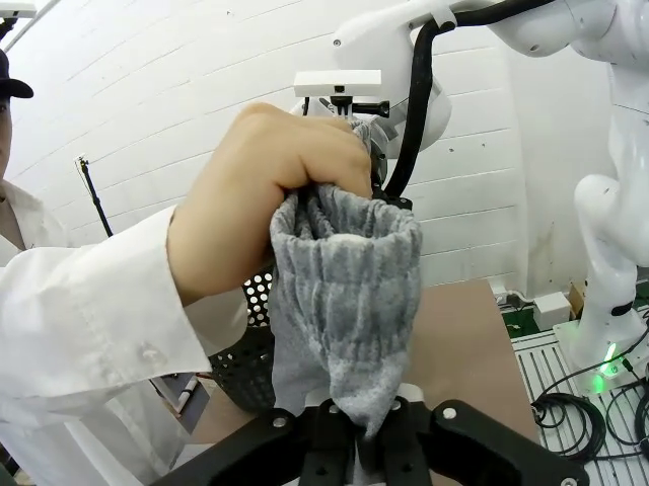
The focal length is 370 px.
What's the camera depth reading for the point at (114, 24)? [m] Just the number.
1.52
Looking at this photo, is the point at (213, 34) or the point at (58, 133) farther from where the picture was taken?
point at (58, 133)
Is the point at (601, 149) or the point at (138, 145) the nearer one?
point at (601, 149)
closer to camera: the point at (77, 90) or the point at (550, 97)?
point at (550, 97)
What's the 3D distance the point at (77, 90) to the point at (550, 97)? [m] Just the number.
2.55
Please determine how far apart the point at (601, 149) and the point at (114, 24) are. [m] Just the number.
2.62
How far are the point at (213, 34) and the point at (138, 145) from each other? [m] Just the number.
0.75
